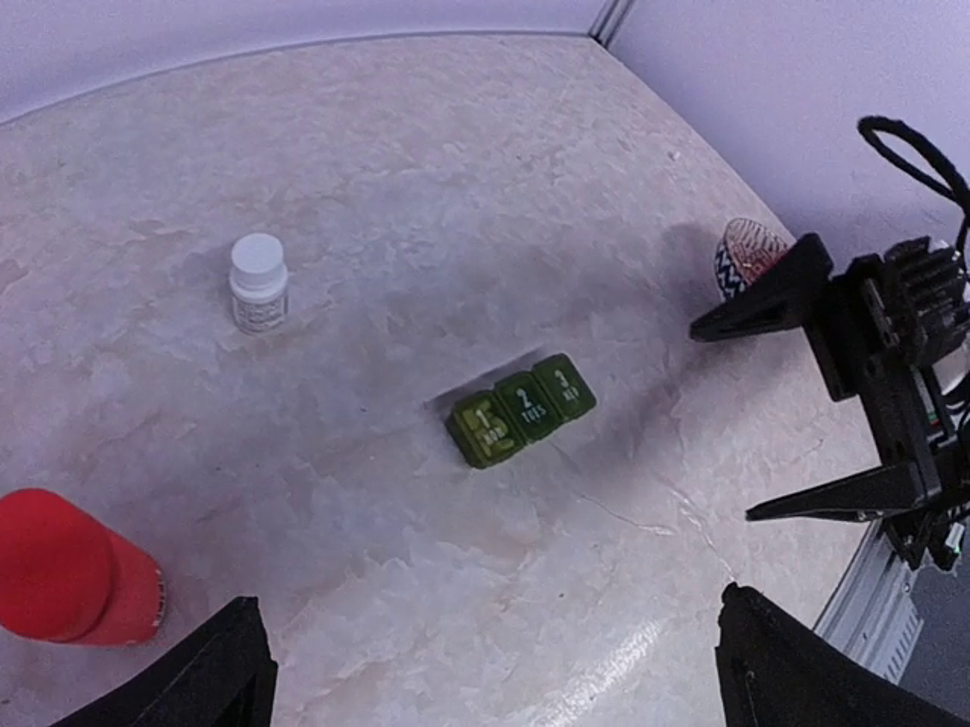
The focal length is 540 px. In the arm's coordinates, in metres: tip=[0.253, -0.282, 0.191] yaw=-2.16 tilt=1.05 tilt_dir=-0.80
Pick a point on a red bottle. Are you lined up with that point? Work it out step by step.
Red bottle: at (76, 583)
Spot straight below the gripper: (373, 647)
Error right in the picture ≈ -0.112 m
Error up in the picture ≈ 0.002 m
Picture right, in the arm's axes = (cos(yaw), sin(yaw)) = (cos(-2.16), sin(-2.16)) = (-0.556, -0.831)
Picture up, in the arm's axes = (-sin(yaw), cos(yaw)) = (0.831, -0.556)
Move = error right × picture right + error up × picture up = -0.112 × (-0.556, -0.831) + 0.002 × (0.831, -0.556) = (0.064, 0.092) m
Goal = tip + move = (0.253, -0.282) + (0.064, 0.092) = (0.317, -0.190) m
Distance to move = √(0.064² + 0.092²) = 0.112 m
Lined up (within 0.02 m)? 0.112 ≥ 0.02, so no
